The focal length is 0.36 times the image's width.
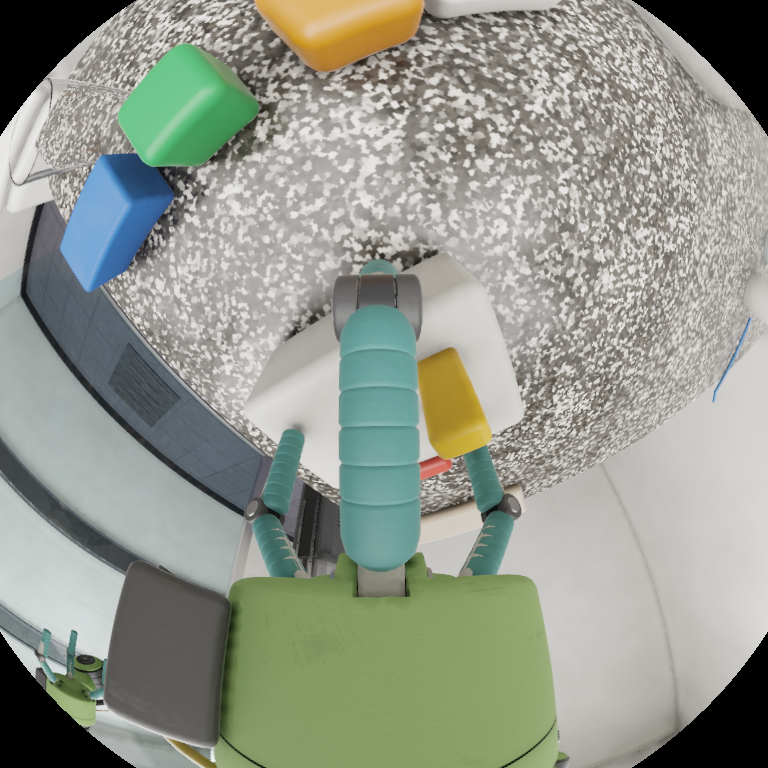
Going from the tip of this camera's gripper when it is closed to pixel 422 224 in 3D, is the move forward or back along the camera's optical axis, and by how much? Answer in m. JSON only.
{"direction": "forward", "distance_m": 0.019}

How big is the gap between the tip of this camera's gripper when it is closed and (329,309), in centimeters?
8.8

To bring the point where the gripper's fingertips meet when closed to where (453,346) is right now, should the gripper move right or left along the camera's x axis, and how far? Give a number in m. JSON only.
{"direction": "right", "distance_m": 0.033}

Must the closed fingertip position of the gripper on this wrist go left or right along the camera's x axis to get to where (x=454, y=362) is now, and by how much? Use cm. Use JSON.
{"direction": "right", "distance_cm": 3.1}

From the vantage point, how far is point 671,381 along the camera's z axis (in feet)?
0.78

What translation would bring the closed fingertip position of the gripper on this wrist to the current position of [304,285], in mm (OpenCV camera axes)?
(-53, -73, 43)

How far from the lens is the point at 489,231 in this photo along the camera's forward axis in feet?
0.50

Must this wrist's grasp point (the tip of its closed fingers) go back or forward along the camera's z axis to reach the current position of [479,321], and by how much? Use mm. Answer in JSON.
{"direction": "back", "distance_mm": 19}

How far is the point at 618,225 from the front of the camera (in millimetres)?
136

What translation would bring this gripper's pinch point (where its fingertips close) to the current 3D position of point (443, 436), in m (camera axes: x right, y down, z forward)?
(0.022, 0.012, -0.042)

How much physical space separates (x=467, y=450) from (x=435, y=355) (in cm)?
4.7

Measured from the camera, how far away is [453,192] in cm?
13.8

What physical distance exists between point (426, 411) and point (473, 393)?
0.062ft

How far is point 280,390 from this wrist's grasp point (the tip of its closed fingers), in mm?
54

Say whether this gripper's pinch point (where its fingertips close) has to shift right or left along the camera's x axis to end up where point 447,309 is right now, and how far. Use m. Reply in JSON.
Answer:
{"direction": "right", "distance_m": 0.028}

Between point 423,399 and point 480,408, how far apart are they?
2.4cm

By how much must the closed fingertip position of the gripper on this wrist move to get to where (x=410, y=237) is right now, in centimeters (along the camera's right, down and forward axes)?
(1.8, -9.8, 2.5)

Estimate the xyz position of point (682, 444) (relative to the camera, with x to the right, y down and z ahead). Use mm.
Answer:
(1188, 241, 609)

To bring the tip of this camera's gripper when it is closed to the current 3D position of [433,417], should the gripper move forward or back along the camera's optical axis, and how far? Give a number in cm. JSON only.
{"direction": "back", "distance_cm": 3.5}

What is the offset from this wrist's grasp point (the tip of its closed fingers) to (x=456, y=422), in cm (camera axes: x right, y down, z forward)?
(2.6, 0.8, -4.2)
